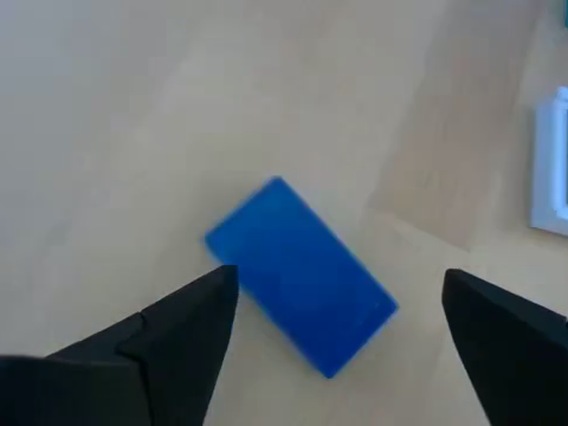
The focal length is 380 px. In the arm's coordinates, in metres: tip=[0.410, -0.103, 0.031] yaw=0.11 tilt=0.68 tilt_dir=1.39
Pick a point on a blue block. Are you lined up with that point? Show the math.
Blue block: at (324, 301)
Going straight down, the gripper lands at: (319, 291)
Error right in the image ≈ 0.002 m
Error up in the image ≈ -0.003 m
Image right, in the arm's axes = (cos(yaw), sin(yaw)) = (cos(0.11), sin(0.11)) = (0.994, 0.110)
Image up, in the arm's axes = (-sin(yaw), cos(yaw)) = (-0.110, 0.994)
Move = error right × image right + error up × image up = 0.002 × (0.994, 0.110) + (-0.003) × (-0.110, 0.994) = (0.002, -0.003) m
Goal = tip + move = (0.410, -0.103) + (0.002, -0.003) = (0.412, -0.106) m
Distance to move = √(0.002² + (-0.003)²) = 0.004 m
Lined up (within 0.02 m)? 0.004 < 0.02, so yes
